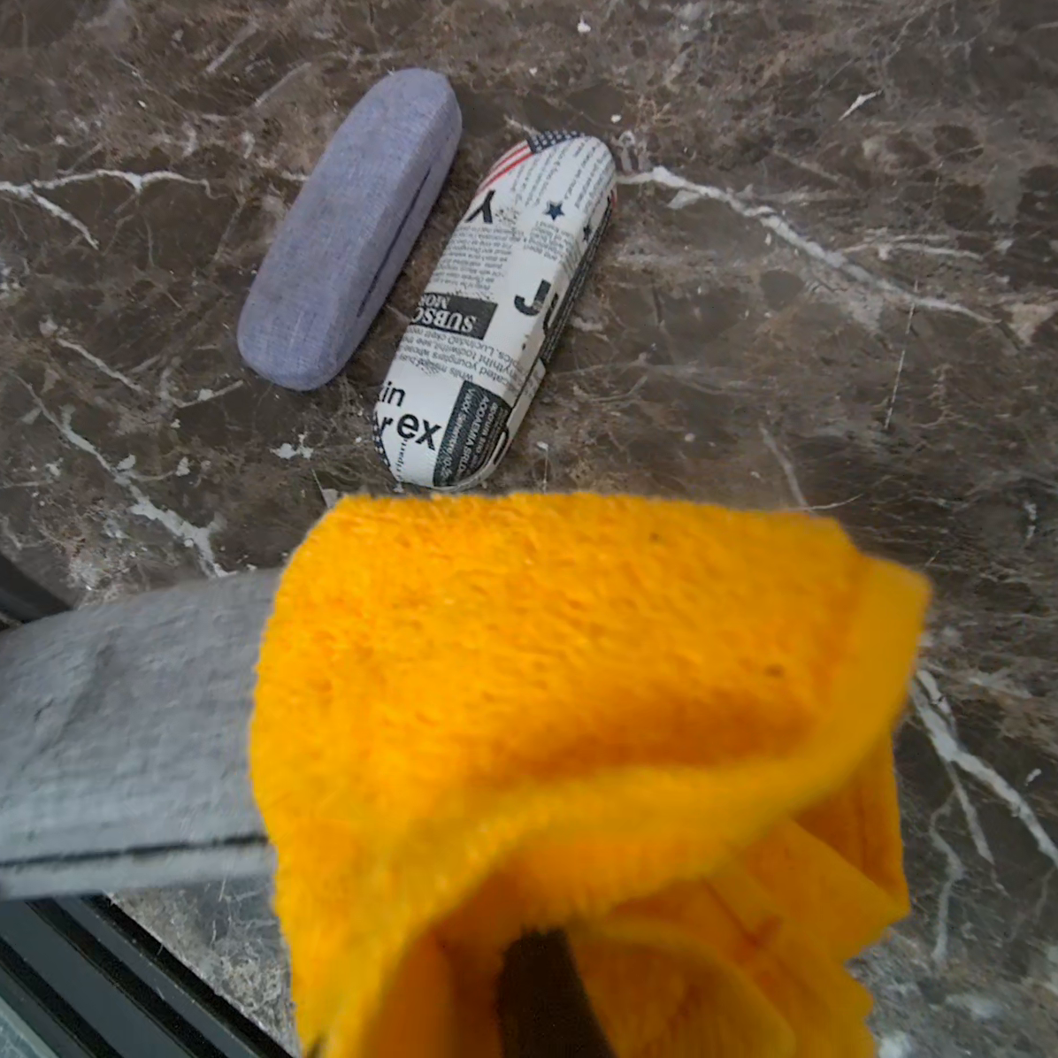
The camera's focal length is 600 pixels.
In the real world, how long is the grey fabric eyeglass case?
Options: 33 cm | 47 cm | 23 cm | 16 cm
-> 16 cm
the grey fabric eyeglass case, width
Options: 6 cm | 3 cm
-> 6 cm
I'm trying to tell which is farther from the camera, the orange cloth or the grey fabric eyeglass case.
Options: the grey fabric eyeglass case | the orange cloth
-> the grey fabric eyeglass case
